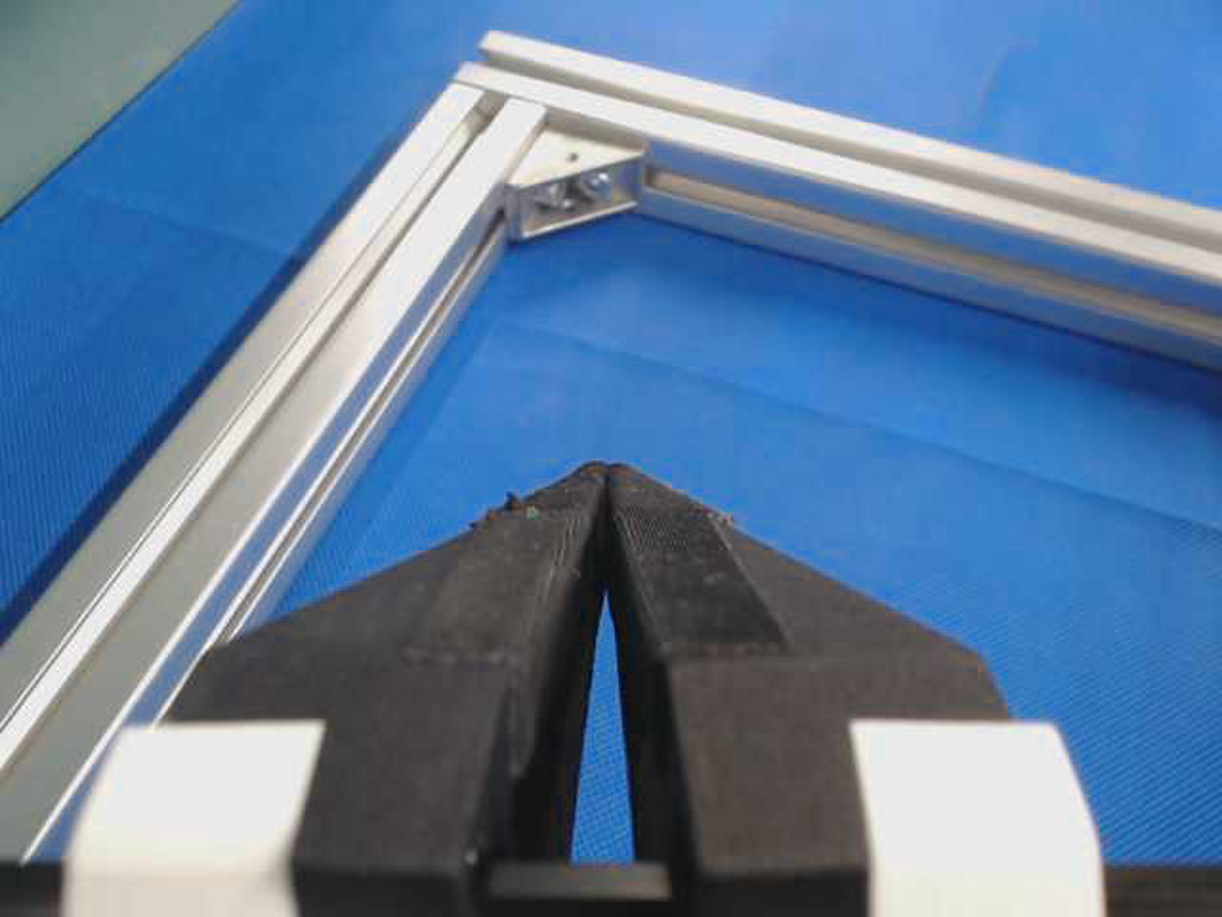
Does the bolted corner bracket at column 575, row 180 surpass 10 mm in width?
Yes.
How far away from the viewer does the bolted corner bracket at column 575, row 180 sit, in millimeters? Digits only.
329
